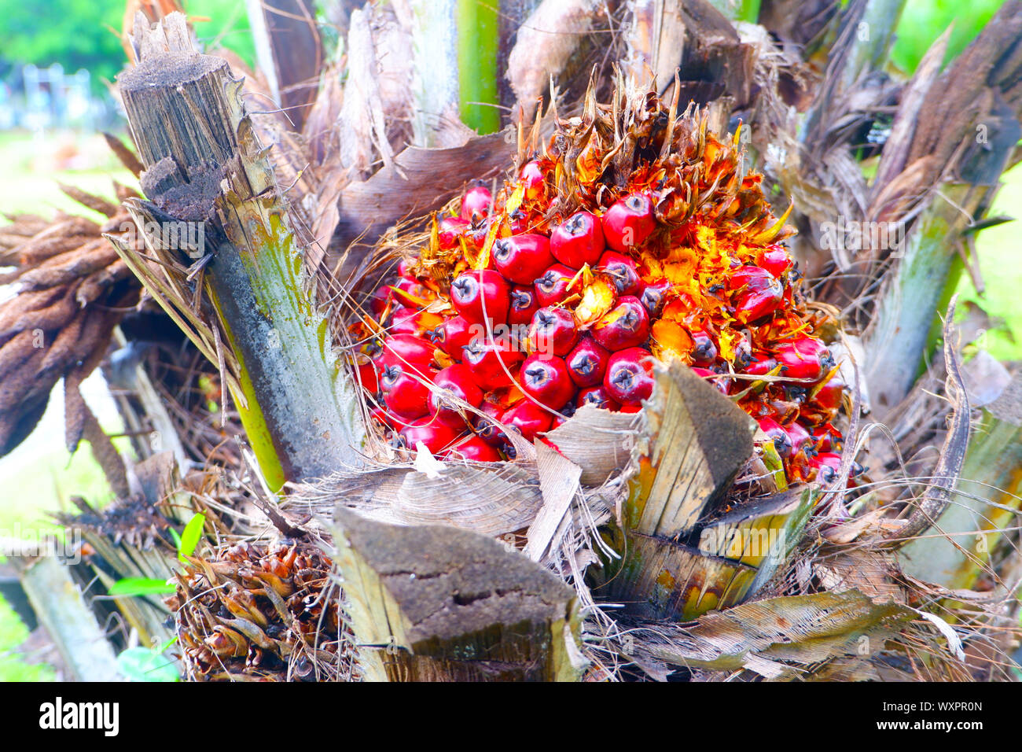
### What depth would a depth sensor at the camera report for the oil palm fruit bunch at x=600, y=293? Reply in plain English.
The camera is 0.515 metres from the oil palm fruit bunch at x=600, y=293.

### distance from camera to the cut wooden stump at x=236, y=259? Reply in plain English.
That's 0.529 metres.

### How far off is the red palm fruit at x=429, y=434 from whoever took this picture? Reply in plain English.
Depth: 0.545 metres.

### Is the point at x=413, y=593 set back farther from the camera than the point at x=283, y=333? Reply YES or NO.
NO

